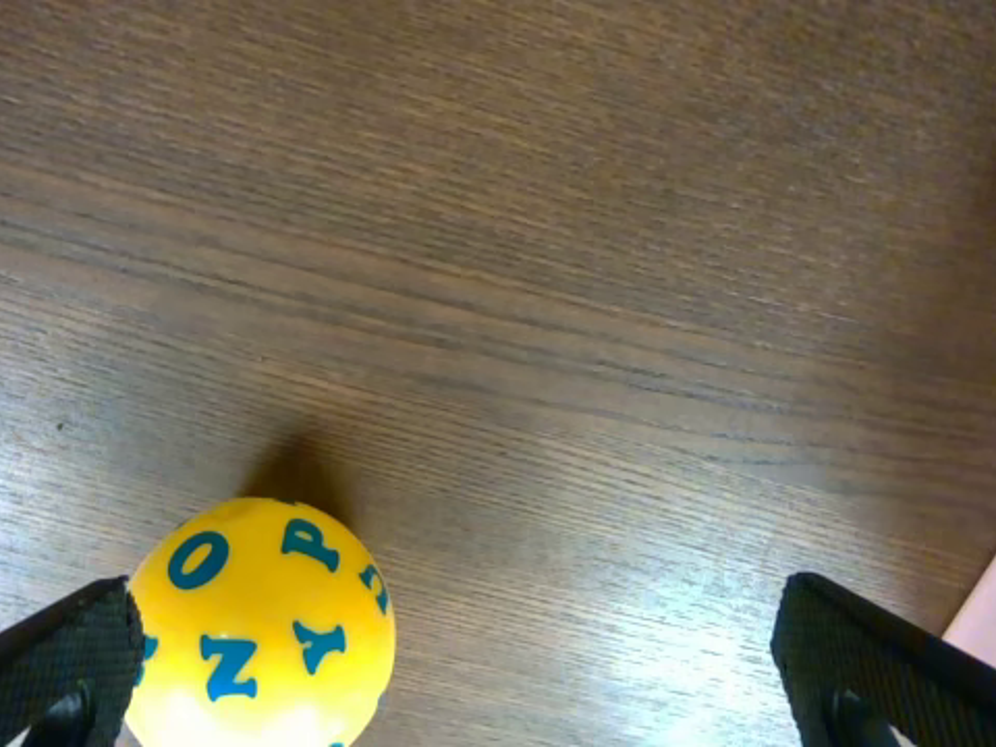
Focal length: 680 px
- In this picture, the ball is left of the gripper or right?
- left
- if the hand moves 0.06 meters straight ahead, does it still fall short of the ball
- no
